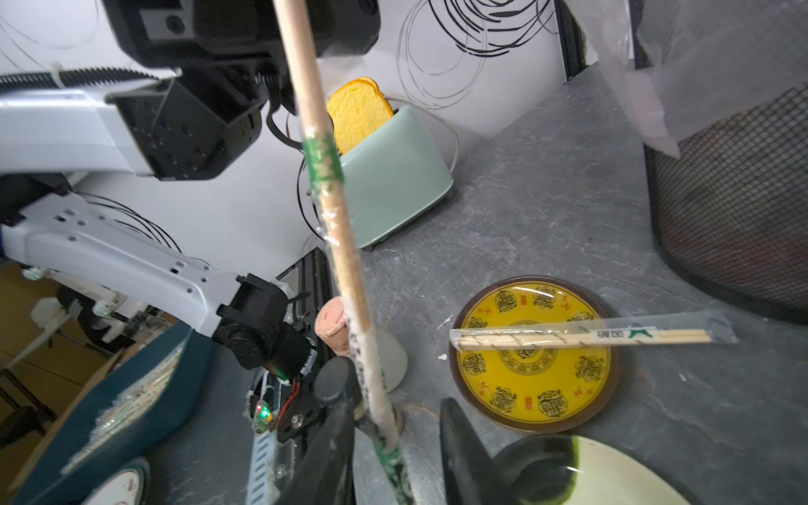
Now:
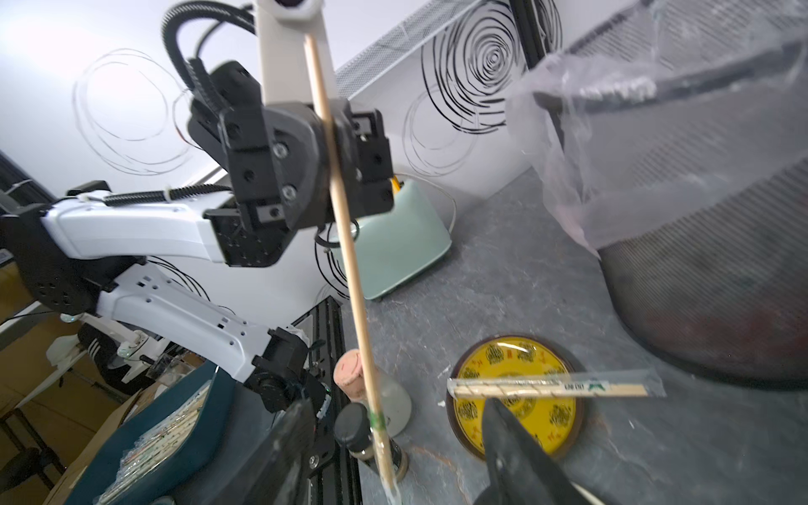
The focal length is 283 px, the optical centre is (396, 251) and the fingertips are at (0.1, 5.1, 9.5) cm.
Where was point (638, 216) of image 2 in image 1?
[771, 64]
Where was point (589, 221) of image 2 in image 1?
[679, 91]
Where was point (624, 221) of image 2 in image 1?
[744, 78]
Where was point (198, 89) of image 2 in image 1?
out of view
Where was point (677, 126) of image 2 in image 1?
out of view
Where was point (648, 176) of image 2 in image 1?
out of view
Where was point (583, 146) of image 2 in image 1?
out of view
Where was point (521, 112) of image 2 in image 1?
out of view
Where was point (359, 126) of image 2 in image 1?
out of view
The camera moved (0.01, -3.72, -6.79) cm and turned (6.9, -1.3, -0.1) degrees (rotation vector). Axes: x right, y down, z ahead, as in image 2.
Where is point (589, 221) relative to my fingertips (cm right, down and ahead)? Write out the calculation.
Match in image 1: (679, 91)
Lens distortion: small
Without the rotation = (679, 91) rotated by (-6.9, 1.3, 0.1) degrees = (675, 131)
Parallax in y = 131 - 221 = -90 px
Pixels from centre = 131 - 251 = -120 px
Depth = (focal length * move down - pixels from centre * move ahead) / parallax = (283 * (-3.72) - (-120) * (-6.79)) / (-90) = (-1052.76 - 814.8) / (-90) = -1867.56 / (-90) = 20.8 cm
Right of the camera = (x - centre x) * depth / focal length = (589 - 396) * 20.8 / 283 = 14.2 cm
Down from the camera = (y - centre y) * depth / focal length = (221 - 251) * 20.8 / 283 = -2.2 cm
Offset = (right, down, depth) - fingertips = (14.2, -2.2, 20.8) - (0.1, 5.1, 9.5) = (14.1, -7.3, 11.3) cm
Between the fingers? no
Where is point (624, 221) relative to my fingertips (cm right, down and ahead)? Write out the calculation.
Match in image 1: (744, 78)
Lens distortion: small
Without the rotation = (744, 78) rotated by (-6.9, 1.3, 0.1) degrees = (738, 118)
Parallax in x = 738 - 624 = 114 px
Pixels from centre = 738 - 396 = 342 px
Depth = (focal length * move right - pixels from centre * move ahead) / parallax = (283 * 0.01 - 342 * (-6.79)) / 114 = (2.83 - (-2322.18)) / 114 = 2325.01 / 114 = 20.4 cm
Right of the camera: about 16.5 cm
Down from the camera: about -2.0 cm
Offset = (right, down, depth) - fingertips = (16.5, -2.0, 20.4) - (0.1, 5.1, 9.5) = (16.4, -7.1, 10.9) cm
Between the fingers? no
